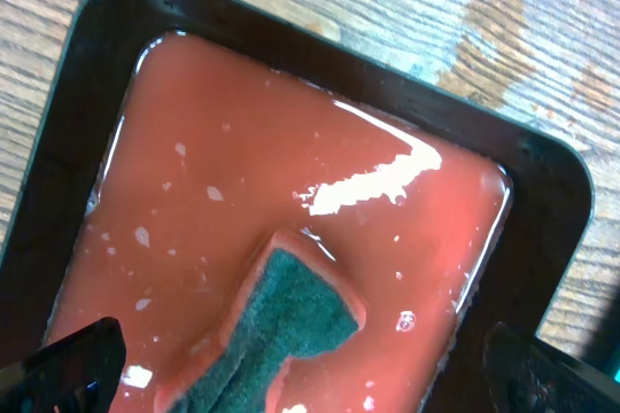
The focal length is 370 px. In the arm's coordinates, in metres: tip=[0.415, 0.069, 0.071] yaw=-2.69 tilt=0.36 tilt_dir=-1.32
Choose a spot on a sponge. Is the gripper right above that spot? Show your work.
Sponge: at (297, 308)
Where the gripper would land: (293, 285)
Error right in the picture ~ 0.002 m
Error up in the picture ~ -0.009 m
Picture right, in the arm's axes = (cos(yaw), sin(yaw)) = (cos(-2.69), sin(-2.69)) = (-0.900, -0.436)
Picture up, in the arm's axes = (-sin(yaw), cos(yaw)) = (0.436, -0.900)
Move = error right * picture right + error up * picture up = 0.002 * (-0.900, -0.436) + (-0.009) * (0.436, -0.900) = (-0.006, 0.007) m
Goal = tip + move = (0.415, 0.069) + (-0.006, 0.007) = (0.409, 0.076) m
Distance to move = sqrt((-0.006)**2 + 0.007**2) = 0.009 m
Lined up (within 0.02 m)? 0.009 < 0.02, so yes
